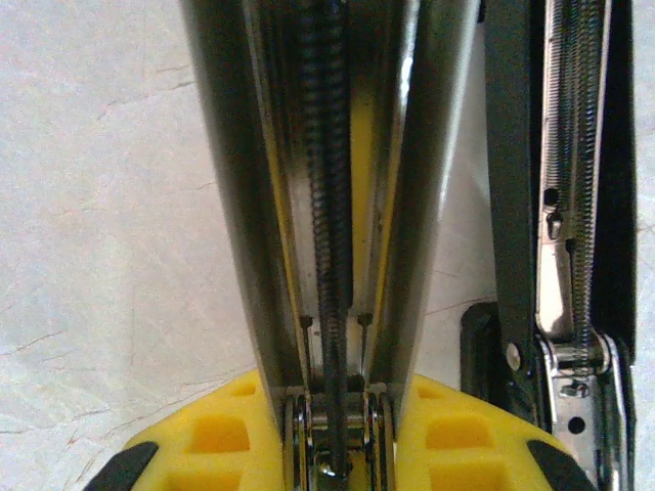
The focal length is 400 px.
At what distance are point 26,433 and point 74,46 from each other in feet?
0.369

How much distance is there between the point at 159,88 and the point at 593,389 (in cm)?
12.6

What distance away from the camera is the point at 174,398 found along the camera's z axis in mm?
117

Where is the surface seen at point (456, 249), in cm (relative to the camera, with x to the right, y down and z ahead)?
(3.7, 0.1, 11.0)

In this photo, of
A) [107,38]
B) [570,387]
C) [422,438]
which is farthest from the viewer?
[107,38]

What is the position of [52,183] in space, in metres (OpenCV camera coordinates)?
(-0.075, -0.018, 0.110)

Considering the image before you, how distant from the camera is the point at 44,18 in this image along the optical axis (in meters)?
0.105

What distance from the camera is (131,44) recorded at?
0.346 ft

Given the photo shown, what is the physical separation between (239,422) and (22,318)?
87 mm

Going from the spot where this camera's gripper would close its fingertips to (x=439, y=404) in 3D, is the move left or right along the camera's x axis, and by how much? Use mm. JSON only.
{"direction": "right", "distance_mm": 20}

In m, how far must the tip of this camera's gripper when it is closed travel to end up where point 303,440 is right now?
0.017

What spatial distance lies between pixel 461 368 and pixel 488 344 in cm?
1.4

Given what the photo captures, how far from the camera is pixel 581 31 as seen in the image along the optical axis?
7.7 cm

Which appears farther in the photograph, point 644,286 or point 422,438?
point 644,286

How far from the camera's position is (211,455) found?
60mm

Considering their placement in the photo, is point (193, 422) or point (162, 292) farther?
point (162, 292)

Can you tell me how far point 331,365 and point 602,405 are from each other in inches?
2.41

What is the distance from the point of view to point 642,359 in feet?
0.369

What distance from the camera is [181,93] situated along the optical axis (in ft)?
0.350

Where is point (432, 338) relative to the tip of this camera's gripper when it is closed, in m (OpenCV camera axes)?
(0.029, -0.009, 0.020)

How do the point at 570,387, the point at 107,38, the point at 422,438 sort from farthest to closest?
the point at 107,38
the point at 570,387
the point at 422,438

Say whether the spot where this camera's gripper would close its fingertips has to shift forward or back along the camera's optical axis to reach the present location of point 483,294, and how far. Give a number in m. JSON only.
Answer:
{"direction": "forward", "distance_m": 0.018}

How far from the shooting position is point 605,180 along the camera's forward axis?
0.082 meters

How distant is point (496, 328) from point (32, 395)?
134 mm

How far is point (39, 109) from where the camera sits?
0.355 ft

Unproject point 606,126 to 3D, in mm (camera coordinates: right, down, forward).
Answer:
(57, -24, 81)
